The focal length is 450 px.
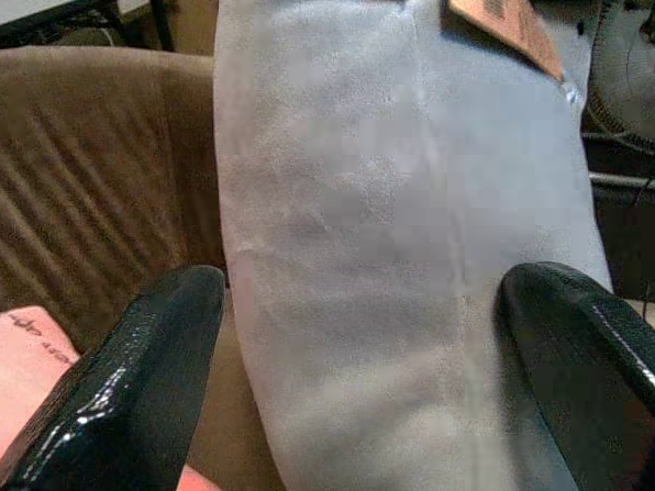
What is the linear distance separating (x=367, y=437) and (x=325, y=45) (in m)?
0.094

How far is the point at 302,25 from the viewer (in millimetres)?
116

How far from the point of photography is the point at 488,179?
103 mm

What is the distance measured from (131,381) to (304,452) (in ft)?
0.193

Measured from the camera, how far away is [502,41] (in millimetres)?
112

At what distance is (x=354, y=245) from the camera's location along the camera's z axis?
104 mm

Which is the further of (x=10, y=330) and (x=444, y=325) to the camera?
(x=10, y=330)

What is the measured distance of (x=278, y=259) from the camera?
4.65 inches

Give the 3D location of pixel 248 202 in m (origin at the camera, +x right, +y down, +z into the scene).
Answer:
(-0.023, -0.012, 0.130)

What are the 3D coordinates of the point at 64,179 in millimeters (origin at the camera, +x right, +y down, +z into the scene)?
(-338, -85, 575)

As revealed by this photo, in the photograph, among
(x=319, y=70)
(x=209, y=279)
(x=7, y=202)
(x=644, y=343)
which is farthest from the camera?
(x=7, y=202)

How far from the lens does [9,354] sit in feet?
1.426

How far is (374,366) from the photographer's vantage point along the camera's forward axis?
0.102m

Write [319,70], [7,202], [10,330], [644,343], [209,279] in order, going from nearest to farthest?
1. [644,343]
2. [209,279]
3. [319,70]
4. [10,330]
5. [7,202]

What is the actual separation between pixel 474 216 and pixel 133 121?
61.2 cm

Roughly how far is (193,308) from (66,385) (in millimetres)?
25

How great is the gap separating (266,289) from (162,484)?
0.058 meters

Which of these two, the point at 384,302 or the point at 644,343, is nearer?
the point at 644,343

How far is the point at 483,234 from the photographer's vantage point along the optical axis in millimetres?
101

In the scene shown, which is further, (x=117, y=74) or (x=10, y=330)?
(x=117, y=74)

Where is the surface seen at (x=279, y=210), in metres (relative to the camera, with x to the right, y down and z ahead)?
(-0.012, -0.009, 0.118)

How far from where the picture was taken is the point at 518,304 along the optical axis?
92 millimetres

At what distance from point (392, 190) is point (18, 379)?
45.4 centimetres
